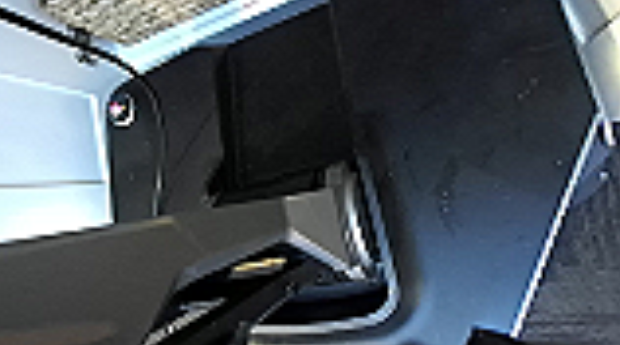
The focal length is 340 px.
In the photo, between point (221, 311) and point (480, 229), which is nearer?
point (221, 311)

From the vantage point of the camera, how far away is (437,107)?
0.387 m

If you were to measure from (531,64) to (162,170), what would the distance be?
0.492 metres

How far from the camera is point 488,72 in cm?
37.3

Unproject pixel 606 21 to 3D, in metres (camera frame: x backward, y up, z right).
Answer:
(-0.389, 0.168, 0.329)

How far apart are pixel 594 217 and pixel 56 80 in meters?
1.015

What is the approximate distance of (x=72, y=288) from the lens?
0.106 meters

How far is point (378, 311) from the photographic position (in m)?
0.357

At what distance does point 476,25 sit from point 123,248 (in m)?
0.408

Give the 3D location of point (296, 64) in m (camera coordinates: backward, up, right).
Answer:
(-0.501, 0.157, -0.020)

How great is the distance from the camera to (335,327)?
371 millimetres

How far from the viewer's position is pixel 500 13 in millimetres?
375

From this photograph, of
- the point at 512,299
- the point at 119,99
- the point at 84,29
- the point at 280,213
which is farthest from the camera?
the point at 84,29

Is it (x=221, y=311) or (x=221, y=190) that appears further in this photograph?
(x=221, y=190)

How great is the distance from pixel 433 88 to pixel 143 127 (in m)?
0.436

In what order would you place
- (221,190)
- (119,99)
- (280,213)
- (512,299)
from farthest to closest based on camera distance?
1. (119,99)
2. (221,190)
3. (512,299)
4. (280,213)

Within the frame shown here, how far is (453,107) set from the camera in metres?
0.382

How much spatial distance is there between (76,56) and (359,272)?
72.6 cm

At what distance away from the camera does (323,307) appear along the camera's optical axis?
41.1 centimetres

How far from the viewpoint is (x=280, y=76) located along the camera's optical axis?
1.666 ft

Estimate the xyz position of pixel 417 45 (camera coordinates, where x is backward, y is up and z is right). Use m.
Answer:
(-0.404, 0.148, 0.126)

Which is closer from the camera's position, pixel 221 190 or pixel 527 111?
pixel 527 111

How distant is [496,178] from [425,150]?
0.075m
